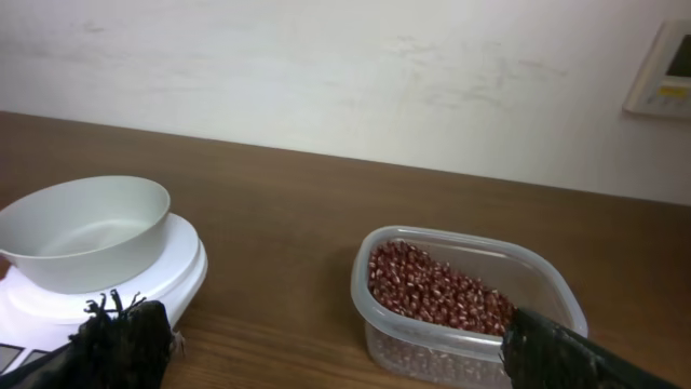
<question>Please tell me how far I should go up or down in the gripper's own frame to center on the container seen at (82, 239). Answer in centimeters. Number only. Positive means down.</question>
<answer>9.8</answer>
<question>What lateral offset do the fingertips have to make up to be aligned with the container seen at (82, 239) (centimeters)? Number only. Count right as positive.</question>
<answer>-23.8</answer>
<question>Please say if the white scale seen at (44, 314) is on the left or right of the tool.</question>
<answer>left</answer>
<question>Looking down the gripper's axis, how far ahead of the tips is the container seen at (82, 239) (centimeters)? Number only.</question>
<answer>19.6</answer>
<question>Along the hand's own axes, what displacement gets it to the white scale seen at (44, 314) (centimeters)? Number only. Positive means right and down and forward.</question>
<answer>(-21.5, 11.2, 11.8)</answer>
